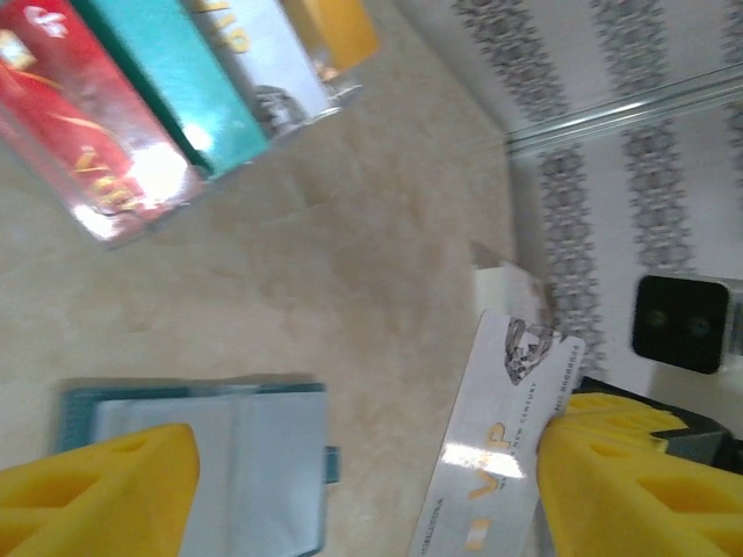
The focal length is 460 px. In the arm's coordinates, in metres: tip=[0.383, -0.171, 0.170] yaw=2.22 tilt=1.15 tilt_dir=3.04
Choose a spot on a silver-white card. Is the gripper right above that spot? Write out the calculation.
Silver-white card: pixel (499, 453)
Spot straight below the gripper: (35, 427)
Error right in the picture ≈ 0.079 m
Error up in the picture ≈ -0.006 m
Picture right, in the arm's axes = (cos(yaw), sin(yaw)) = (cos(2.22), sin(2.22)) = (-0.605, 0.797)
Picture up, in the arm's axes = (-sin(yaw), cos(yaw)) = (-0.797, -0.605)
Move = error right · picture right + error up · picture up = 0.079 · (-0.605, 0.797) + (-0.006) · (-0.797, -0.605) = (-0.043, 0.067) m
Goal = tip + move = (0.383, -0.171) + (-0.043, 0.067) = (0.340, -0.104) m
Length of the move = √((-0.043)² + 0.067²) = 0.080 m
Lined up (within 0.02 m)? 0.080 ≥ 0.02, so no
